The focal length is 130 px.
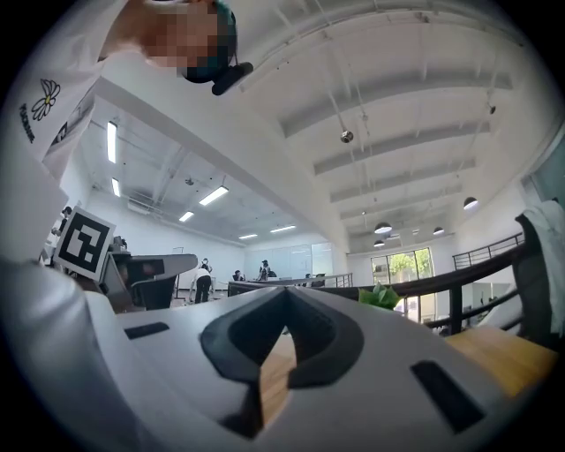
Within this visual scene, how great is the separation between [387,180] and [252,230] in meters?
5.815

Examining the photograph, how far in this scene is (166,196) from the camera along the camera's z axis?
161.51 inches

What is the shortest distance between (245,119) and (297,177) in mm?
1356

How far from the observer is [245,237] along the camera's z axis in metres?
5.981

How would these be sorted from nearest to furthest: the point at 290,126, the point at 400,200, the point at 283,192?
the point at 283,192 → the point at 290,126 → the point at 400,200

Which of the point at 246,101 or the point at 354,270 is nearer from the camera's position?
the point at 246,101

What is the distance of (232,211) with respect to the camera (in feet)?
17.787

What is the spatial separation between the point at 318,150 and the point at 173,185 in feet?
14.895

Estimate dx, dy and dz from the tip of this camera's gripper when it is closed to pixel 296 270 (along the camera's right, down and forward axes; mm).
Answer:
(472, 1888, 5189)

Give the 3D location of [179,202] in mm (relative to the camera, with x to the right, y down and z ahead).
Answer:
(-4288, -848, 4590)

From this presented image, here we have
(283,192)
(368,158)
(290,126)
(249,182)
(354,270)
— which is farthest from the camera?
(354,270)

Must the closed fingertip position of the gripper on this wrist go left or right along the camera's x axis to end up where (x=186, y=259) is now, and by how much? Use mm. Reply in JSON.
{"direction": "left", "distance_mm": 123}

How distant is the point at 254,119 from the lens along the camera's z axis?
164.3 cm

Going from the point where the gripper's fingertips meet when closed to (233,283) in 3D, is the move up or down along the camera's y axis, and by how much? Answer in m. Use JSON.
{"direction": "down", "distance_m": 0.470}

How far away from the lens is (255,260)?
5790 mm

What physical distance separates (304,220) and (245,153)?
1613mm

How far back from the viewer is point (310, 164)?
10.350 feet

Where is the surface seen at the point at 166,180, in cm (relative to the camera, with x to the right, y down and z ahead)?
(-356.1, -129.0, 313.5)

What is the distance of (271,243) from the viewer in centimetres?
616.7

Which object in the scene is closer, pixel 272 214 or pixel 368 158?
pixel 368 158

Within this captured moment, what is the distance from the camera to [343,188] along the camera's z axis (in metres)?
4.051

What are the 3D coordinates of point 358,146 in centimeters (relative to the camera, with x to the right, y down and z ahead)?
(169.1, -174.9, 258.2)

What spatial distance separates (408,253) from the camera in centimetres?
446.5

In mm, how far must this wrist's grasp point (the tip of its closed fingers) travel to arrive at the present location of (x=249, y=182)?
1563

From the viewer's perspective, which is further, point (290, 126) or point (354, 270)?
point (354, 270)

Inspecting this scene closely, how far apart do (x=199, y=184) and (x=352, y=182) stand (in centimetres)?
473.9

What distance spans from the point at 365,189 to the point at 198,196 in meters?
5.705
